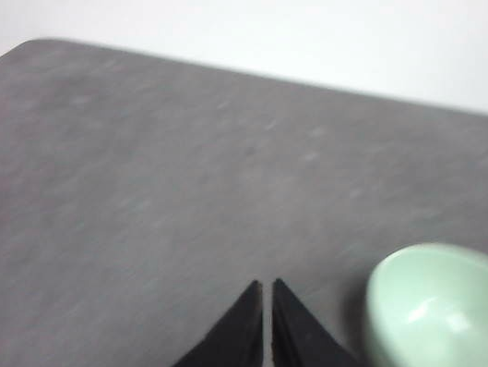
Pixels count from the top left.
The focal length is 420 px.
Q: How far do I shift left or right to line up with the green bowl at pixel column 455, row 329?
A: Estimate: 13.7 cm to the right.
Q: In the gripper's own coordinates, how far up or down is the green bowl at pixel column 455, row 329 from its approach axis?
A: Offset is 13.2 cm down.
Q: Question for the scene: gripper goes 8 cm ahead in its facing direction — is the green bowl at pixel column 455, row 329 still beyond it? Return a boolean.
A: True
